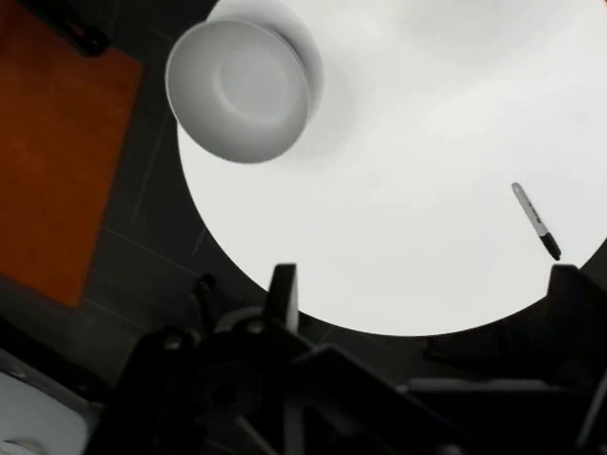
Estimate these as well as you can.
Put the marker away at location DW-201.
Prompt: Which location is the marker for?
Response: DW-201

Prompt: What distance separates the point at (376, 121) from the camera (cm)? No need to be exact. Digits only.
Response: 59

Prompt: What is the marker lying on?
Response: The white table

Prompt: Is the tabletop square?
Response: No, it's rounded

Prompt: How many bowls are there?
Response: Just one

